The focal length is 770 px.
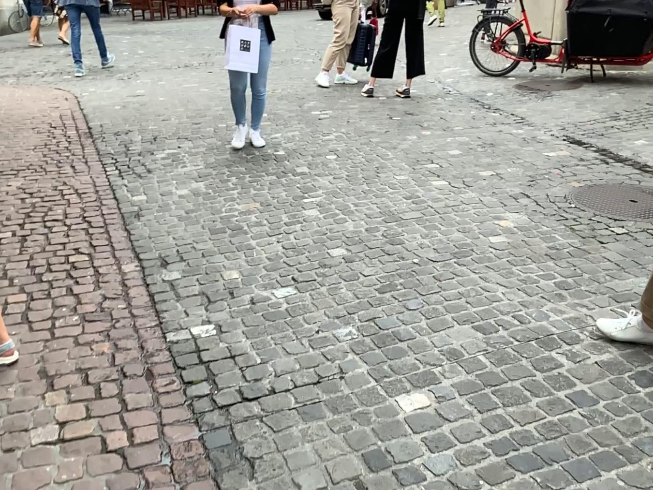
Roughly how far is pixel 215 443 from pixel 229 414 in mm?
160

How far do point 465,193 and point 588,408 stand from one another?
7.62ft

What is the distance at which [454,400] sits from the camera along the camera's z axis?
2.57 meters

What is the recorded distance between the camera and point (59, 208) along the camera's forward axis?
4751mm

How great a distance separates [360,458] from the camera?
2331mm

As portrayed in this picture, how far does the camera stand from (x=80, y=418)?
258 centimetres

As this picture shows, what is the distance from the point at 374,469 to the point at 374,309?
1.03 meters

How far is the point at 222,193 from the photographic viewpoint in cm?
485

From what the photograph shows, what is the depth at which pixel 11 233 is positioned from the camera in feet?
14.2

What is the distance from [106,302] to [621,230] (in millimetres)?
2610

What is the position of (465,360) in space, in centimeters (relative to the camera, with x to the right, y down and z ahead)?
(50, 42, 280)

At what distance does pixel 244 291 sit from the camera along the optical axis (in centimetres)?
349

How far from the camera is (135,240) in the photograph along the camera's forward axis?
4.19 metres

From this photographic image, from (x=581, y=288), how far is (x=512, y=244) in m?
0.57

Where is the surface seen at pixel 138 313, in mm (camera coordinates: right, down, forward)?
(-813, 297, 3341)

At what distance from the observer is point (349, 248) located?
389 cm

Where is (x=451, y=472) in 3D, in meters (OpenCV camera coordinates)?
(0.36, 0.66, 2.24)

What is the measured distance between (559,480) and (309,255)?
1921 mm
